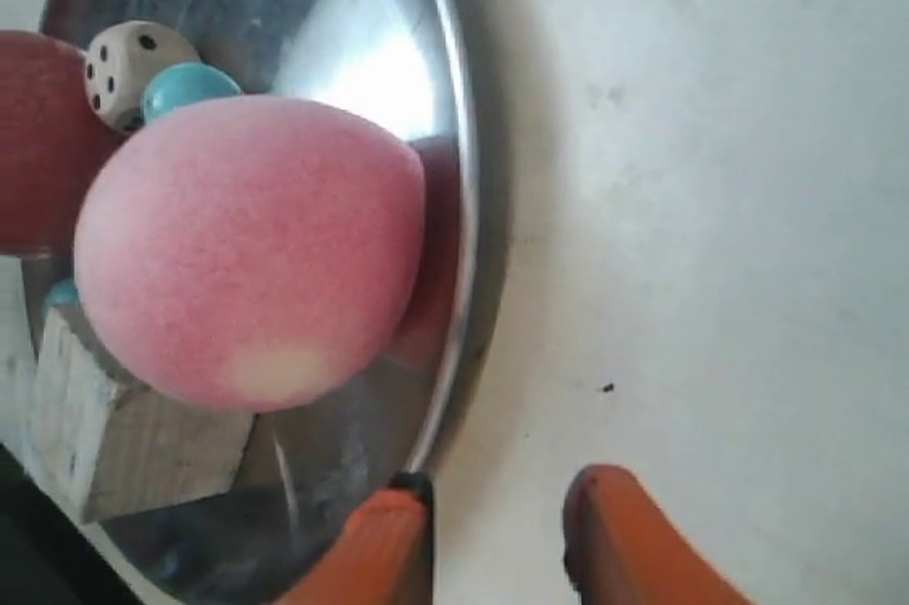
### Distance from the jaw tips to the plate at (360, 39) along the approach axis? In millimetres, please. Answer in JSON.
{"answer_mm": 147}

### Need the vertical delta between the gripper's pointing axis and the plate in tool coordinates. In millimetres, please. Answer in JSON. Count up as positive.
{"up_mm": 68}

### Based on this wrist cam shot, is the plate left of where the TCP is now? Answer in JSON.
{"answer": true}

